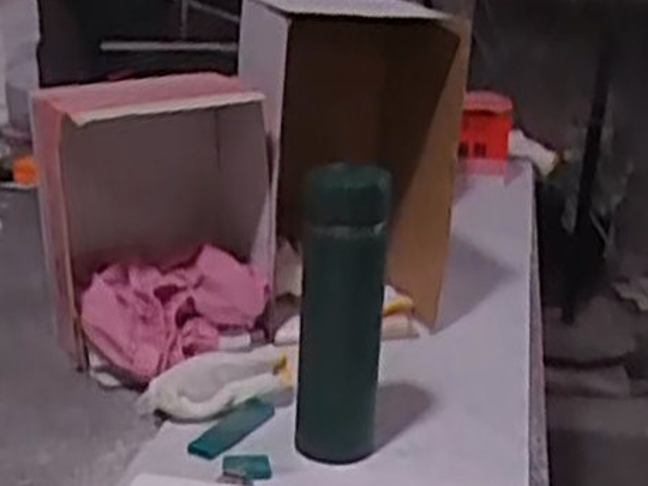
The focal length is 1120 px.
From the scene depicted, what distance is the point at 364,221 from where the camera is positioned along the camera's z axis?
2.668 feet

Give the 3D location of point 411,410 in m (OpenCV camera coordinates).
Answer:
(0.075, 0.142, 0.946)

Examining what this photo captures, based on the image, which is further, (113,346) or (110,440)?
(113,346)

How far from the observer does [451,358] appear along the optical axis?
1.066 m

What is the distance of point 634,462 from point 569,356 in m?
0.718

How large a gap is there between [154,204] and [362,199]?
40.6 cm

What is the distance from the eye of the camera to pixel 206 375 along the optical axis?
3.073ft

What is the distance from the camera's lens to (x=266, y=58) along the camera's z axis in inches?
40.65

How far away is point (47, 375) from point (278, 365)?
22.3 centimetres

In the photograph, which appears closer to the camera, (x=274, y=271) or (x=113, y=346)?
(x=113, y=346)

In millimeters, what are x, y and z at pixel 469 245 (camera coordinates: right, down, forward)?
(208, 3, 1600)

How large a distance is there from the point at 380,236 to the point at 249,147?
31.8 cm

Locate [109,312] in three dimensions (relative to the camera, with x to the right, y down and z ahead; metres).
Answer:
(-0.192, 0.063, 1.005)

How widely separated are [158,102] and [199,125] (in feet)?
0.213

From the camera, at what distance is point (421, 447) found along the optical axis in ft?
2.944

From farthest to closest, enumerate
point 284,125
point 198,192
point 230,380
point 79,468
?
1. point 198,192
2. point 284,125
3. point 230,380
4. point 79,468

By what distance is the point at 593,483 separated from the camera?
6.811 ft

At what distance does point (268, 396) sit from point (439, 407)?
0.151 m

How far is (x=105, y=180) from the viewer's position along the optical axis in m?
1.066

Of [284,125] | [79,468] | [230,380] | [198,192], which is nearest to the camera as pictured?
[79,468]

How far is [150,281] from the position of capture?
3.333 feet

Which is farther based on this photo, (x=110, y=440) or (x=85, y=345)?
(x=85, y=345)

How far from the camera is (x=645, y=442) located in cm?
216.6
